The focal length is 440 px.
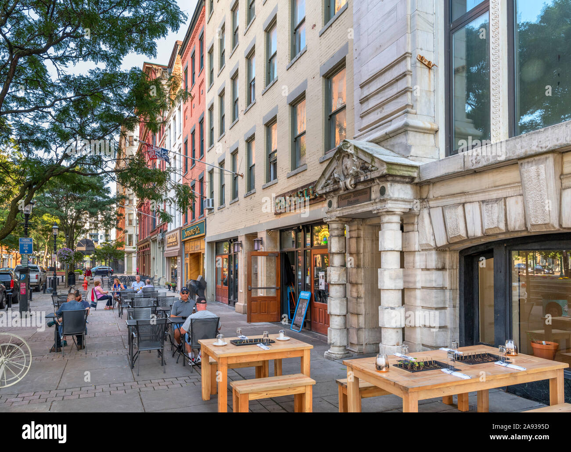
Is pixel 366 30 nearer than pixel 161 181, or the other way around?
pixel 366 30

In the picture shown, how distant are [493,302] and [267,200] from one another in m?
9.61

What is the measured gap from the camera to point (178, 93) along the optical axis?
14.5 meters

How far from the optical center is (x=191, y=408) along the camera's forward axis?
243 inches

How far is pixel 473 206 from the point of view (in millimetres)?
6676

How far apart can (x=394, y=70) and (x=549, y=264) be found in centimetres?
433

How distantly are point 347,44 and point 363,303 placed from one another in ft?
20.5

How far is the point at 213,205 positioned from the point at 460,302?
16583 mm

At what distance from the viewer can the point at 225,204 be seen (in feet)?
66.9

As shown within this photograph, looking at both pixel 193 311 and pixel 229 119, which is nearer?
pixel 193 311

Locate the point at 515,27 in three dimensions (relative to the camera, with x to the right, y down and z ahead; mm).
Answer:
(3453, -2971, 6590)

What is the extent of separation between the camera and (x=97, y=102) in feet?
38.9

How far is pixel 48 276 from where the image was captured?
43.1m

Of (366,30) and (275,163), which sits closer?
(366,30)

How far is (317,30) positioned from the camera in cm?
1234

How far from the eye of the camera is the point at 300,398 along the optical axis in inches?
223

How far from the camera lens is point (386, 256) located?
7.77m

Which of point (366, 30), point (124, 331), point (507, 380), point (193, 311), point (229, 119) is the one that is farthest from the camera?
point (229, 119)

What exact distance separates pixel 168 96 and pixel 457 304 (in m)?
11.0

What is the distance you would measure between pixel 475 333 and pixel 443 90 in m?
4.28

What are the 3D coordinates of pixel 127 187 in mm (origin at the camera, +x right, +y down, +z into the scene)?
(-5071, -1217, 14055)

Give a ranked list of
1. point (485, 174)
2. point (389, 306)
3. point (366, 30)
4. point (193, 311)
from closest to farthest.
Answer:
1. point (485, 174)
2. point (389, 306)
3. point (366, 30)
4. point (193, 311)

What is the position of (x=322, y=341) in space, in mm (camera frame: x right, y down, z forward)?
(943, 2964, 11281)
